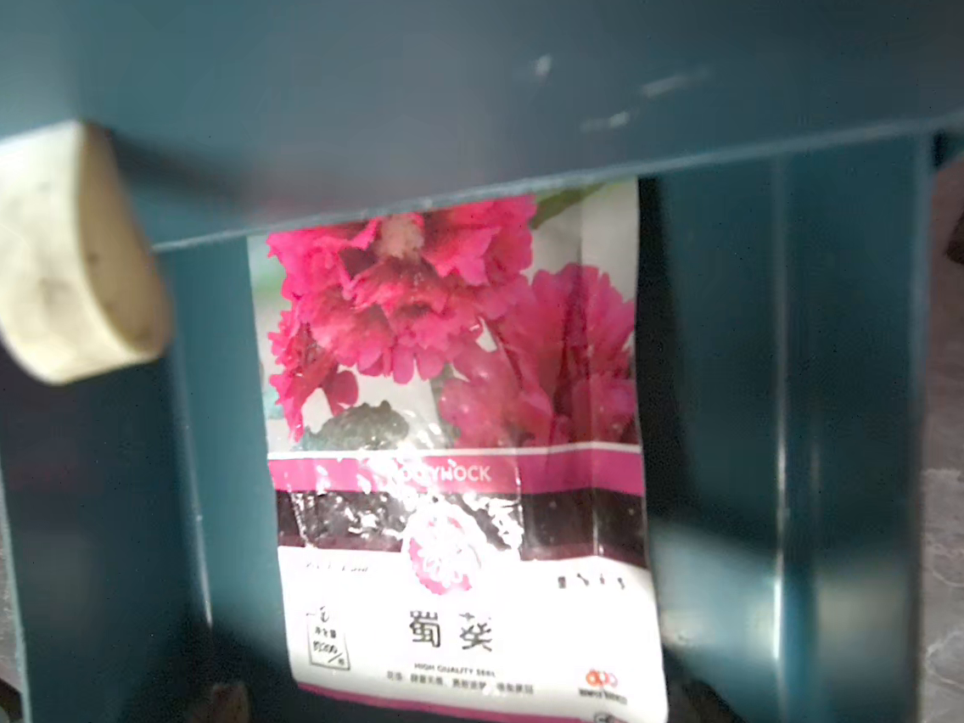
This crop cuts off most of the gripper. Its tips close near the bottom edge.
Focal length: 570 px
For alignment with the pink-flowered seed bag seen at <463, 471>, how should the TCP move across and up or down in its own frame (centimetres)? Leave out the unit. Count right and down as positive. [0.3, -0.3]
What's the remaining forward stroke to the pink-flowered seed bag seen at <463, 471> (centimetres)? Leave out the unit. 6.5
